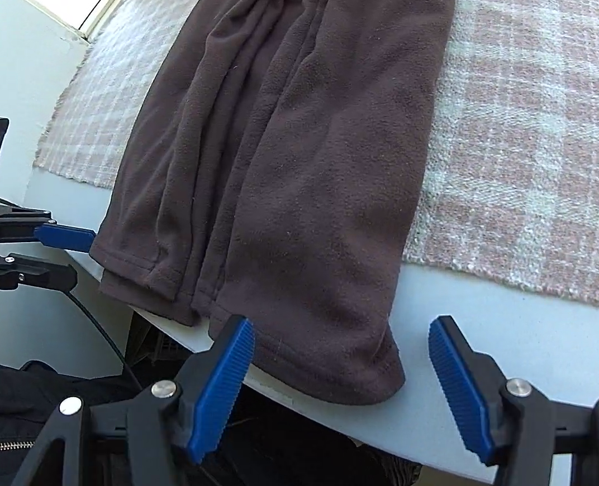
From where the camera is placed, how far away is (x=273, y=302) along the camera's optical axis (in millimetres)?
180

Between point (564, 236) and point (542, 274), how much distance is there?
0.024 metres

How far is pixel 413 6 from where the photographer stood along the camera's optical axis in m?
0.179

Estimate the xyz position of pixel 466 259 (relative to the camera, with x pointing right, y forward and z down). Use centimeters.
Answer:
(8.5, 16.1, 0.9)

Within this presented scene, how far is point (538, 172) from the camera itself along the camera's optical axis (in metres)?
0.149

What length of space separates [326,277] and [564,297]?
122 millimetres

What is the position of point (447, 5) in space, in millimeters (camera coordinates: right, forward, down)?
(93, 172, -158)

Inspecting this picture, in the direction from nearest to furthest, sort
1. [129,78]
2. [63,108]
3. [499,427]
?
[499,427], [129,78], [63,108]

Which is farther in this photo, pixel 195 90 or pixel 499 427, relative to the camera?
pixel 195 90

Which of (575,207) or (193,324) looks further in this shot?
(193,324)

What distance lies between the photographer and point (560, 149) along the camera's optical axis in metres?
0.144

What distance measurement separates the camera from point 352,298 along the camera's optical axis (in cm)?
16.0

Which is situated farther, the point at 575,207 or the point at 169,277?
the point at 169,277

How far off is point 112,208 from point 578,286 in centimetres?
36.2

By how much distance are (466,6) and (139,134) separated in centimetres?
30.5

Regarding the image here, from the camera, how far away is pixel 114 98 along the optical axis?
0.429 metres

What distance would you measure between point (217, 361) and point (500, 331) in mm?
134

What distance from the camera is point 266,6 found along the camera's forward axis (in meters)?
0.255

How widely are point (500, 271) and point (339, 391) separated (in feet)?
0.331

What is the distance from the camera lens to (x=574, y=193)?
0.137 m

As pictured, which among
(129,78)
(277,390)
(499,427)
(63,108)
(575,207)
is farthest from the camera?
(63,108)

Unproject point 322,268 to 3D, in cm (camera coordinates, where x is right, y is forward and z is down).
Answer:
(1.1, 16.7, 1.2)

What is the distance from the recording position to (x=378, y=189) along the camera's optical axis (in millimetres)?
165
